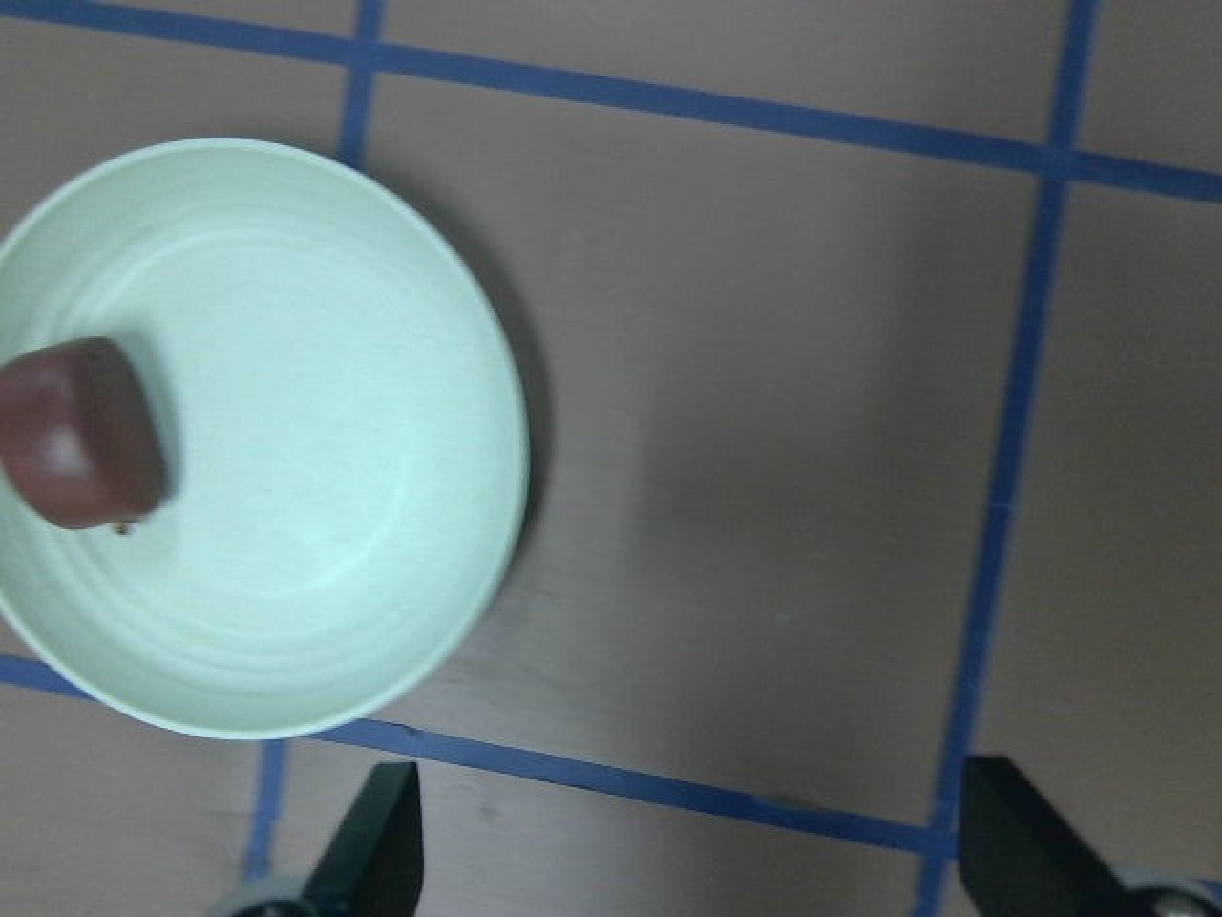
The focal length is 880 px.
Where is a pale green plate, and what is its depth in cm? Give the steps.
Pixel: (316, 348)
Opposite edges: (263, 144), (263, 736)
Apparent size = 736 - 144 = 592 px
Real size ≈ 19.7 cm
Distance from the camera = focal length × real size / apparent size = 880 × 19.7 / 592 = 29.3 cm
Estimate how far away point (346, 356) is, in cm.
31.1
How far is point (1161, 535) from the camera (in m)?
0.303
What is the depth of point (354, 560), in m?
0.315
